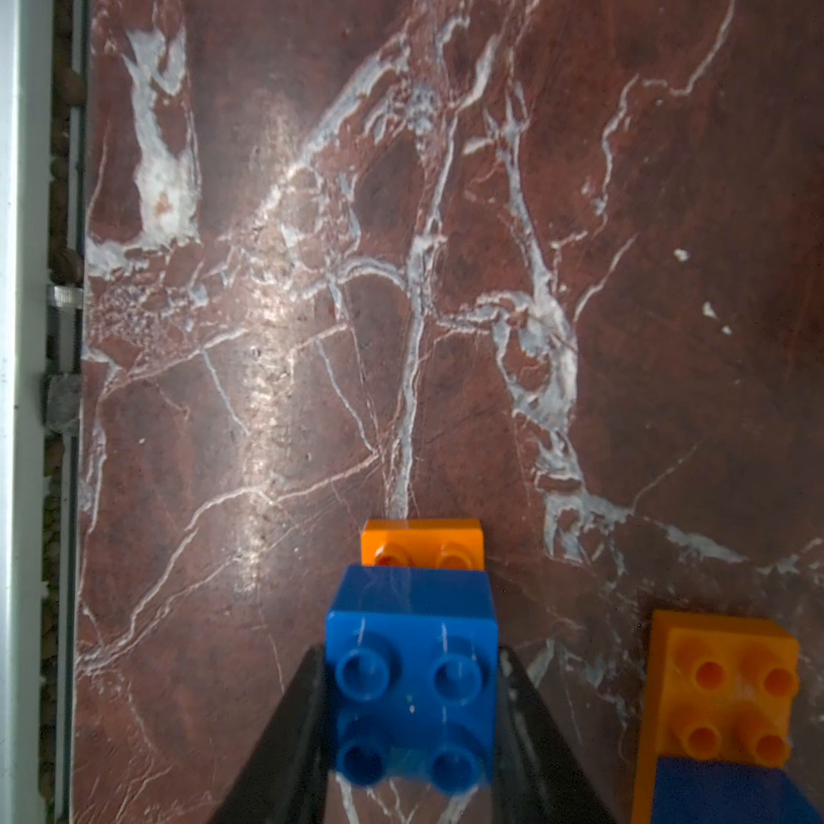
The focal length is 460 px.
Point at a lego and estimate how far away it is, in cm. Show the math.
Location: (442, 542)
Edge pixels: (361, 544), (483, 544)
Size in the image = 483 − 361 = 122 px
True size ≈ 3.2 cm
Depth = focal length × true size / size in the image = 460 × 3.2 / 122 = 12.1 cm
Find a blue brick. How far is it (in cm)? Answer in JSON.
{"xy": [410, 622], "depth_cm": 8.5}
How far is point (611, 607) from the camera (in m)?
0.13
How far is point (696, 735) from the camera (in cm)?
11.7
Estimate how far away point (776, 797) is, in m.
0.11
